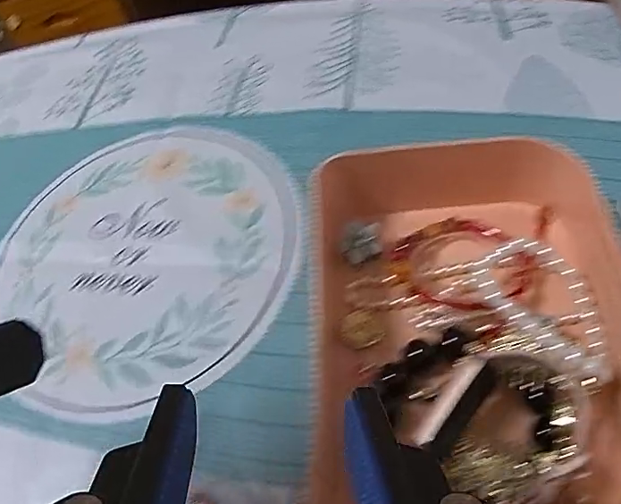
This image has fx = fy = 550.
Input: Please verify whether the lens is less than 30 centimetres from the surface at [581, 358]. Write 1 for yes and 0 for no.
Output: 1
